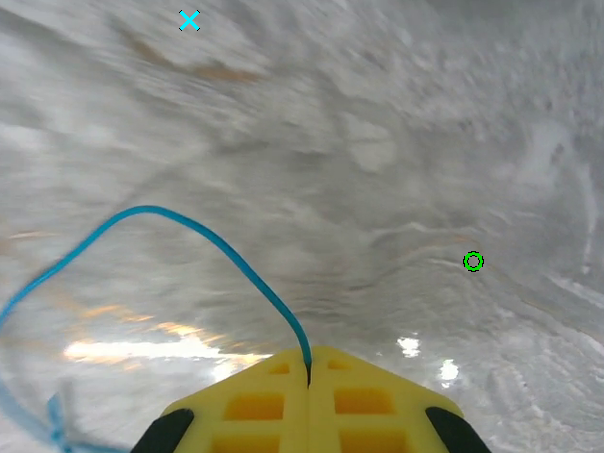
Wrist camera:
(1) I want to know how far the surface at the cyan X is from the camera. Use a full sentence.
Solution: Along the camera's viewing axis, the surface at the cyan X is 9.4 cm out.
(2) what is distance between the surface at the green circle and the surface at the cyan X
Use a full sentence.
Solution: In the real scene, the surface at the green circle and the surface at the cyan X are separated by 9.9 cm, point to point.
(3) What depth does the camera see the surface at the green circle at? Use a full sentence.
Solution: The distance between the lens and the surface at the green circle is 10.5 cm.
